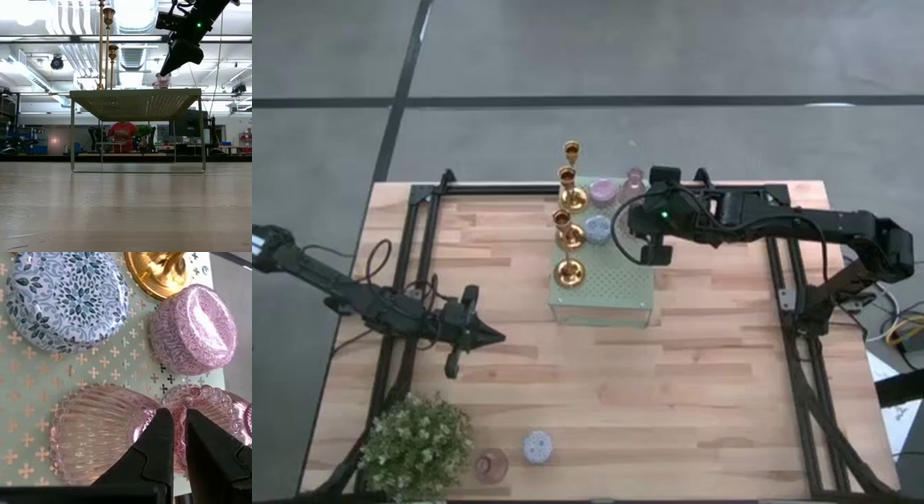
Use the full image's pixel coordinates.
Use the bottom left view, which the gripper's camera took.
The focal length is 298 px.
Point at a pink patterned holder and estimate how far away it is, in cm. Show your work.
Position in the image: (195, 327)
Edges: (170, 296), (212, 369)
Size in pixels = √((212 − 170)² + (369 − 296)²) = 84 px
Real size ≈ 5.7 cm
Distance = focal length × real size ÷ size in pixels = 298 × 5.7 ÷ 84 = 20.2 cm
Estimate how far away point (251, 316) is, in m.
2.132
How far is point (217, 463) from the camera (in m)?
0.068
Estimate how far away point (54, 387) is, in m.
0.172
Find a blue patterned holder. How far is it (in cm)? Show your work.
Position in the image: (67, 290)
Edges: (5, 291), (127, 291)
Size in pixels = 127 − 5 = 122 px
Real size ≈ 6.2 cm
Distance = focal length × real size ÷ size in pixels = 298 × 6.2 ÷ 122 = 15.1 cm
